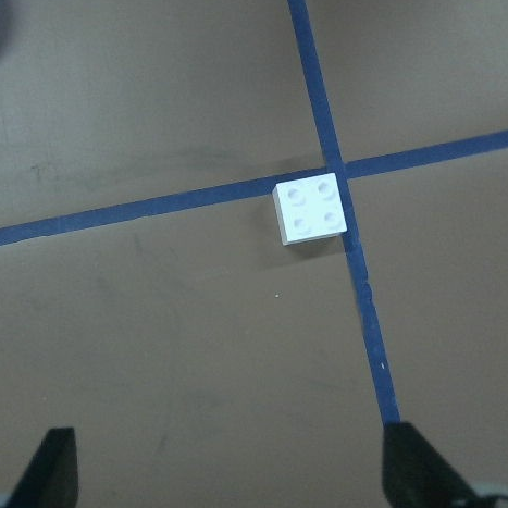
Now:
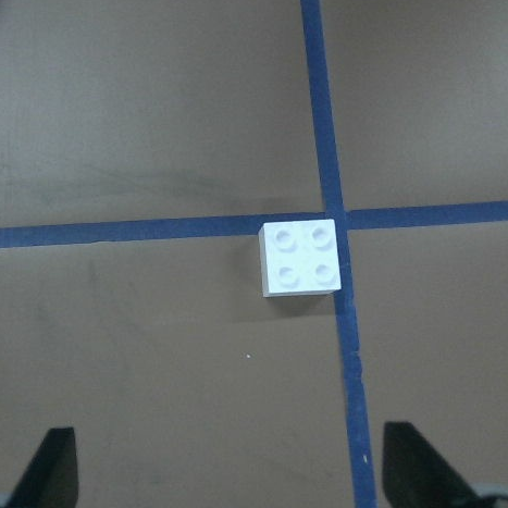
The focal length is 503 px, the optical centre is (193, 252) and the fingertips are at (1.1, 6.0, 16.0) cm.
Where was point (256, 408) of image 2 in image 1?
[288, 337]
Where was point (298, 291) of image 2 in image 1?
[311, 236]
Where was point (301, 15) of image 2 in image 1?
out of view
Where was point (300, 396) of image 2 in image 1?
[323, 322]
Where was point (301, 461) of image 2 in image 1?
[331, 374]
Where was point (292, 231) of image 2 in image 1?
[300, 187]
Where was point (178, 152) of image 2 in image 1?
[195, 132]
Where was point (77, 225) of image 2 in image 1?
[119, 206]
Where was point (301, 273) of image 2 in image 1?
[313, 222]
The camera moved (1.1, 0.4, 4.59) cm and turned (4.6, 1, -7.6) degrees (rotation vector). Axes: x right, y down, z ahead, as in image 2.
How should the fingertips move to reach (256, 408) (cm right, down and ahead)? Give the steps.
Match in image 1: (288, 337)
Lens distortion: small
Corrected for the turn = (288, 337) rotated by (-4.6, -1, 7.6) degrees = (266, 390)
Disparity in y = 390 - 408 = -18 px
Pixels from centre = 390 - 252 = 138 px
Depth = (focal length * move down - pixels from centre * move ahead) / disparity = (503 * 0.4 - 138 * 4.59) / (-18) = (201.2 - 633.42) / (-18) = -432.22 / (-18) = 24.0 cm
Right of the camera = (x - centre x) * depth / focal length = (256 - 193) * 24.0 / 503 = 3.0 cm
Down from the camera = (y - centre y) * depth / focal length = (408 - 252) * 24.0 / 503 = 7.4 cm
From the fingertips = (right, down, depth) - fingertips = (3.0, 7.4, 24.0) - (1.1, 6.0, 16.0) = (1.9, 1.4, 8.0) cm
Would closing now pinch that exact spot? no
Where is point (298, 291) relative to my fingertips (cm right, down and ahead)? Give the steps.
Match in image 1: (311, 236)
Lens distortion: small
Corrected for the turn = (311, 236) rotated by (-4.6, -1, 7.6) degrees = (300, 291)
Disparity in x = 300 - 298 = 2 px, too small to triangulate
Depth by eye: about 22.0 cm
Right of the camera = (x - centre x) * depth / focal length = (298 - 193) * 22.0 / 503 = 4.6 cm
Down from the camera = (y - centre y) * depth / focal length = (291 - 252) * 22.0 / 503 = 1.7 cm
From the fingertips = (right, down, depth) - fingertips = (4.6, 1.7, 22.0) - (1.1, 6.0, 16.0) = (3.5, -4.3, 6.0) cm
Would closing now pinch that exact spot? no
